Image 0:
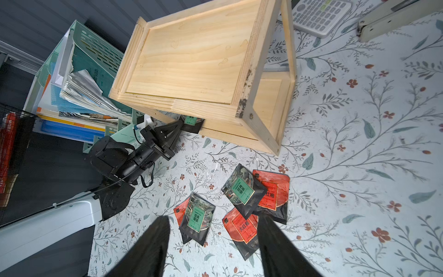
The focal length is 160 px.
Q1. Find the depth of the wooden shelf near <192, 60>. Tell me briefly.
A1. Looks like 0.242 m.

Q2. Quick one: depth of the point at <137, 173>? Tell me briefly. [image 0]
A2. Roughly 0.410 m from the viewpoint.

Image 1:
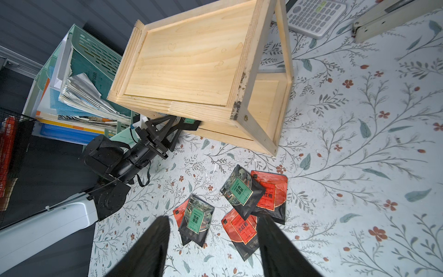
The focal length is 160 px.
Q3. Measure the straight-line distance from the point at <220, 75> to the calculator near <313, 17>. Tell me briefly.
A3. Roughly 0.343 m.

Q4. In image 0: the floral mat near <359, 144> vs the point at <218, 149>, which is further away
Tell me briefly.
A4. Probably the point at <218, 149>.

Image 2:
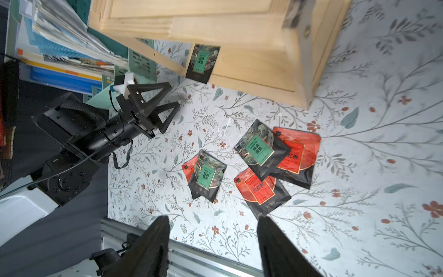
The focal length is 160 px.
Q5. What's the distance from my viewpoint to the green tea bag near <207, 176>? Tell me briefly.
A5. I'd estimate 0.373 m.

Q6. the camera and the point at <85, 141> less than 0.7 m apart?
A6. Yes

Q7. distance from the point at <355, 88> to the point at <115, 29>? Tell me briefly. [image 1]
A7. Straight line: 0.689 m.

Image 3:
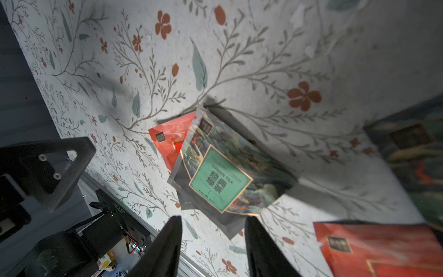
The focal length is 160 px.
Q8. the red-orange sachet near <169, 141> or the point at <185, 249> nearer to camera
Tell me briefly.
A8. The closer one is the red-orange sachet near <169, 141>.

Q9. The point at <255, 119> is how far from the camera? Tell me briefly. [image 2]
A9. It's about 0.326 m away.

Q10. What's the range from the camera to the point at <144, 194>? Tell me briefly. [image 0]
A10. Its depth is about 0.527 m.

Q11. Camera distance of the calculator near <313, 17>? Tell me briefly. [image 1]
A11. Estimated at 0.371 m.

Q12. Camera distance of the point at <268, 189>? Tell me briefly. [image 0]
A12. Approximately 0.333 m.

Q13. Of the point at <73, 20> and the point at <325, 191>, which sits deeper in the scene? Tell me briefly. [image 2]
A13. Looks like the point at <73, 20>.

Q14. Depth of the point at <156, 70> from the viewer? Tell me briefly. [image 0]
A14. 0.287 m, roughly.

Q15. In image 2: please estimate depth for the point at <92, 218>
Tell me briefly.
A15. I'd say 0.618 m.

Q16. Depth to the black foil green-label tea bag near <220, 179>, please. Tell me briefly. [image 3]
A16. About 0.120 m from the camera.

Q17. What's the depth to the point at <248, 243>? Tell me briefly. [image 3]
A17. It's 0.084 m away.

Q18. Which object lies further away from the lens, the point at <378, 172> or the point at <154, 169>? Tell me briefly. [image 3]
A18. The point at <154, 169> is deeper.

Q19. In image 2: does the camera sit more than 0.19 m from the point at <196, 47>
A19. Yes

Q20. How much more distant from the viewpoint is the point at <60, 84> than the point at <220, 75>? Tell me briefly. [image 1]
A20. by 0.202 m

